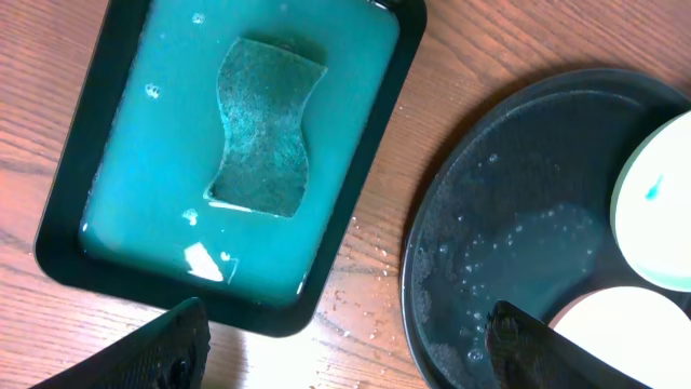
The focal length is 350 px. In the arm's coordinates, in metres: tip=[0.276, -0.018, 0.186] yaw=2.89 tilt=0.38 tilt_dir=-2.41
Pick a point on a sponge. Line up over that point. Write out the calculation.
Sponge: at (265, 124)
Going straight down, the gripper lands at: (297, 205)
Offset right in the picture ≈ -0.023 m
Offset up in the picture ≈ 0.060 m
Picture right, in the arm's axes = (cos(yaw), sin(yaw)) = (cos(2.89), sin(2.89)) = (-0.969, 0.249)
Picture up, in the arm's axes = (-sin(yaw), cos(yaw)) = (-0.249, -0.969)
Move = offset right × picture right + offset up × picture up = -0.023 × (-0.969, 0.249) + 0.060 × (-0.249, -0.969) = (0.007, -0.064) m
Target = tip + move = (0.276, -0.018) + (0.007, -0.064) = (0.283, -0.082) m
Length of the move = √(0.007² + (-0.064)²) = 0.064 m
Lined up already (within 0.02 m)? 0.064 ≥ 0.02, so no
